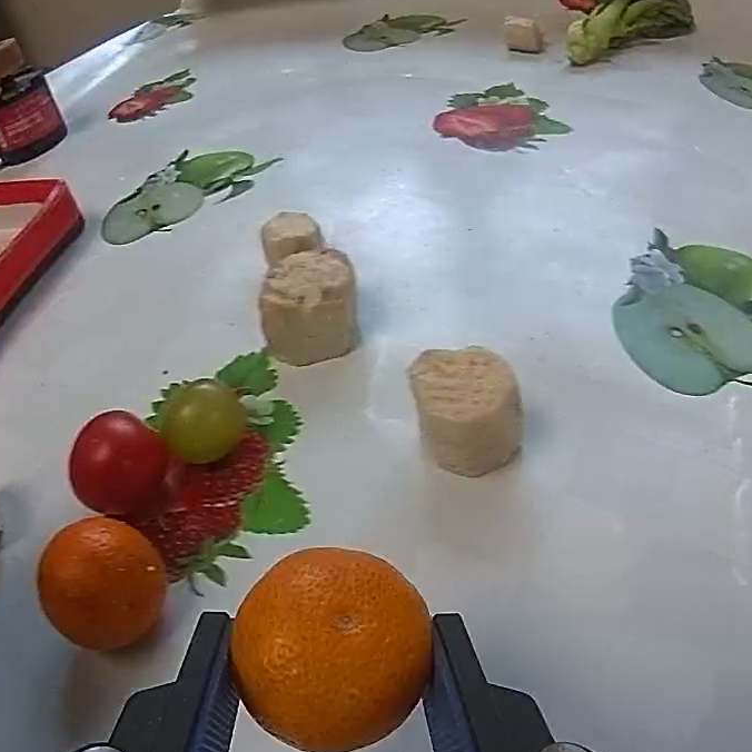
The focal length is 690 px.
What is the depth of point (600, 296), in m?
0.24
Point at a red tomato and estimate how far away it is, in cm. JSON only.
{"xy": [119, 461], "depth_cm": 20.1}
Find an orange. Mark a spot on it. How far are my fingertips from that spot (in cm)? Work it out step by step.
Where the fingertips would meet: pixel (331, 646), depth: about 12.9 cm
Orange: pixel (329, 646), depth: about 10.3 cm
Ahead = object depth - fingertip depth = 10.3 - 12.9 = -2.6 cm
Right of the fingertips: about 0.0 cm
Down from the fingertips: about -0.7 cm
Total distance = sqrt(ahead^2 + right^2 + down^2) = sqrt((-2.6)^2 + 0.0^2 + (-0.7)^2) = 2.7 cm
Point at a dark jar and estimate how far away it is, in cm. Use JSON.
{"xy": [20, 119], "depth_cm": 41.3}
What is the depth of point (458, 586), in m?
0.18
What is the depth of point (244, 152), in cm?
35.8
